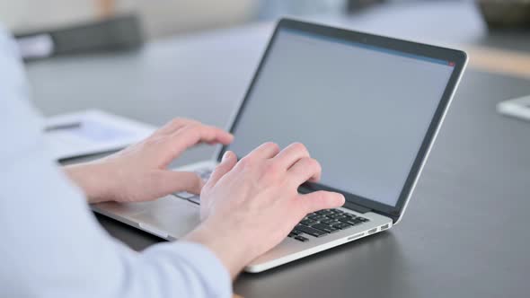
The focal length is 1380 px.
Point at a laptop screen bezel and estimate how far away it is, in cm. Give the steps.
Position in the image: (388, 46)
Opposite edges: (277, 24), (431, 144)
Apparent span = √((431 − 277)² + (144 − 24)²) = 195 px
Real span ≈ 22.7 cm
Depth = focal length × real span / apparent span = 1380 × 22.7 / 195 = 160.6 cm
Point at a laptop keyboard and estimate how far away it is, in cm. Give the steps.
Position in the image: (307, 224)
Opposite edges: (174, 194), (368, 221)
Apparent span = √((368 − 174)² + (221 − 194)²) = 196 px
Real span ≈ 21.8 cm
Depth = focal length × real span / apparent span = 1380 × 21.8 / 196 = 153.5 cm
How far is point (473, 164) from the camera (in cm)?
181.2
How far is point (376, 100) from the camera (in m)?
1.647
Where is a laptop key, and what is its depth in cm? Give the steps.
Position in the image: (311, 231)
Opposite edges: (296, 226), (325, 234)
Apparent span = √((325 − 296)² + (234 − 226)²) = 30 px
Real span ≈ 3.3 cm
Depth = focal length × real span / apparent span = 1380 × 3.3 / 30 = 151.8 cm
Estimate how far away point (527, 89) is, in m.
2.263
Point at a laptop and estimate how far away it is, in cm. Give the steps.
Position in the image: (338, 129)
Opposite edges: (154, 234), (464, 54)
Apparent span = √((464 − 154)² + (234 − 54)²) = 358 px
Real span ≈ 42.6 cm
Depth = focal length × real span / apparent span = 1380 × 42.6 / 358 = 164.2 cm
